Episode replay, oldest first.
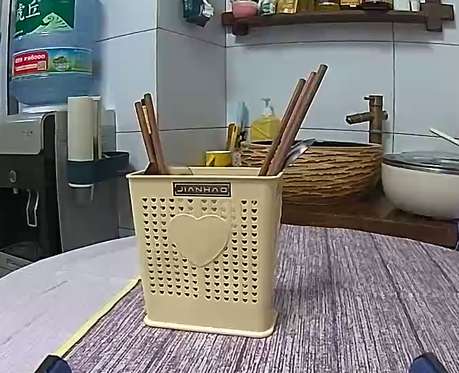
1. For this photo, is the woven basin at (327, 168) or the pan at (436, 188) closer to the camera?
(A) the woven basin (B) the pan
B
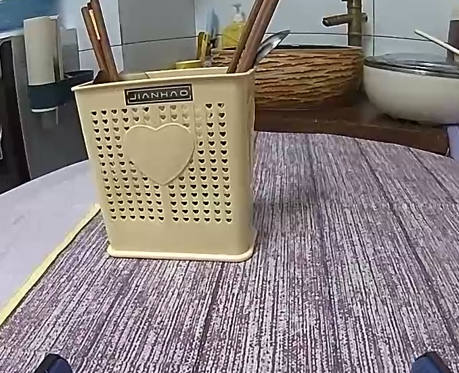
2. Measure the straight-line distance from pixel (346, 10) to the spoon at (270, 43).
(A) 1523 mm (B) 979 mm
B
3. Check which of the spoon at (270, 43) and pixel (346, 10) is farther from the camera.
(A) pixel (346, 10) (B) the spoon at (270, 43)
A
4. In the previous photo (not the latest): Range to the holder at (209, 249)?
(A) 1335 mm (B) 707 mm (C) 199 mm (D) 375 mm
D
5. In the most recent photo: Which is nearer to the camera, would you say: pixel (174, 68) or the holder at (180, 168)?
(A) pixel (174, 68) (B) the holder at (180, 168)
B
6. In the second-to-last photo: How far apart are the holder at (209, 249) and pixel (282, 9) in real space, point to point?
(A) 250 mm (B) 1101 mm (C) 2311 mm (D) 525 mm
B
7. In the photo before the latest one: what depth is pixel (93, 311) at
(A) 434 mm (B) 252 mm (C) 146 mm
A
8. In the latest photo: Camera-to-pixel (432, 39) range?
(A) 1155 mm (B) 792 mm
B
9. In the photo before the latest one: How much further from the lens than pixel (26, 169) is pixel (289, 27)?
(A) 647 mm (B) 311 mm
B
